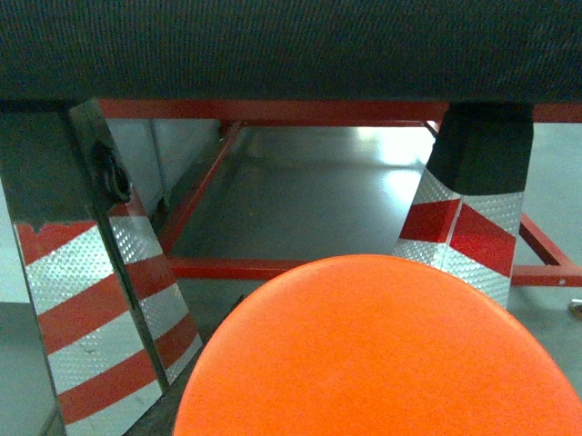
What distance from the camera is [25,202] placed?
1.398 feet

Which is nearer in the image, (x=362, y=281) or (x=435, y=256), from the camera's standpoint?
(x=362, y=281)

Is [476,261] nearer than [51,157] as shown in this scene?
No

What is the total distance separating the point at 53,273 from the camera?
465 mm

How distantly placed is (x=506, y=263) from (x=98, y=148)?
0.575 meters

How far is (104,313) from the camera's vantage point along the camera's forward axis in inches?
19.51

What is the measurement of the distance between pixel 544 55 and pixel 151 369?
592 mm

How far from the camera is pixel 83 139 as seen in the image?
16.69 inches

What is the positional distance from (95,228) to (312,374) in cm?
46.2

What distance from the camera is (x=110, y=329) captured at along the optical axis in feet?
1.664

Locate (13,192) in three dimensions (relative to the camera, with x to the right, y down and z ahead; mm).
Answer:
(-329, -39, 421)

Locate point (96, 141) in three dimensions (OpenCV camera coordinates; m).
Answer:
(-0.248, -0.105, 0.449)

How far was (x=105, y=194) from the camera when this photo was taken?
458 millimetres

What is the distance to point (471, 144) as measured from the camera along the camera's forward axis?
0.460 m

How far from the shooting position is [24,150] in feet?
1.327

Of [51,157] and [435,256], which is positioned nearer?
[51,157]

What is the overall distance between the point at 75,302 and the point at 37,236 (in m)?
0.101
